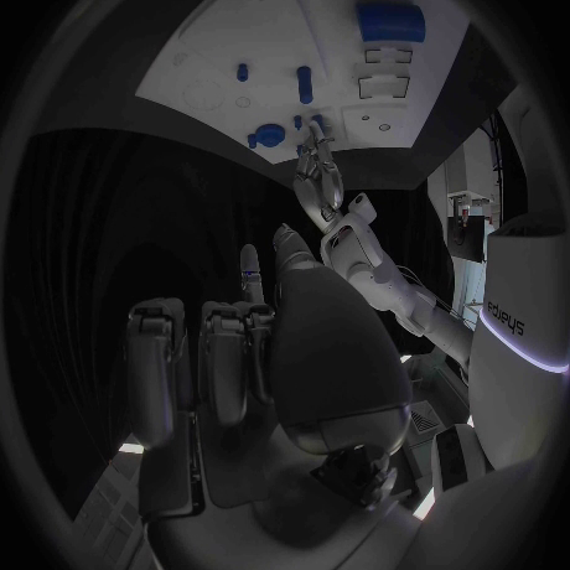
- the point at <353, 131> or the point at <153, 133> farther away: point at <353, 131>
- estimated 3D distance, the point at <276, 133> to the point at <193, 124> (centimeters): 17.2
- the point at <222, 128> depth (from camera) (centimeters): 26.8
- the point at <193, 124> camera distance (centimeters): 24.2
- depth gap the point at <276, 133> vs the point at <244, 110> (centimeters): 6.6
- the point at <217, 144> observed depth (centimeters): 34.4
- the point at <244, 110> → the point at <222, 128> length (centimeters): 6.7
